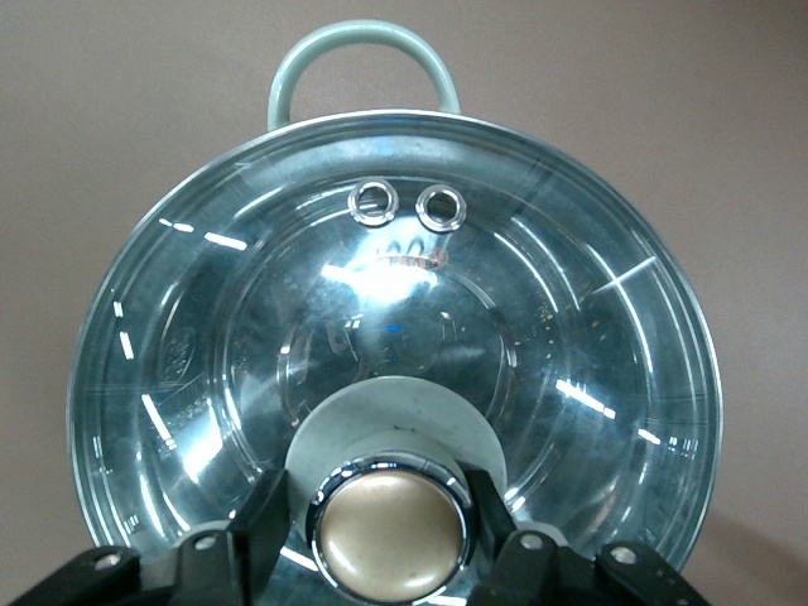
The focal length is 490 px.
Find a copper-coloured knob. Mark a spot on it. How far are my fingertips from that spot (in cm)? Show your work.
Where the fingertips would meet: at (377, 493), depth: about 16.4 cm
Copper-coloured knob: at (385, 542), depth: about 12.5 cm
Forward = object depth - fingertip depth = 12.5 - 16.4 = -3.9 cm
Right of the fingertips: about 0.5 cm
Down from the fingertips: about -0.2 cm
Total distance = sqrt(forward^2 + right^2 + down^2) = sqrt((-3.9)^2 + 0.5^2 + (-0.2)^2) = 3.9 cm
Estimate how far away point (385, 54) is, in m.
0.292
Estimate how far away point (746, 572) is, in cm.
35.1
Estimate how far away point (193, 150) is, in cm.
29.6
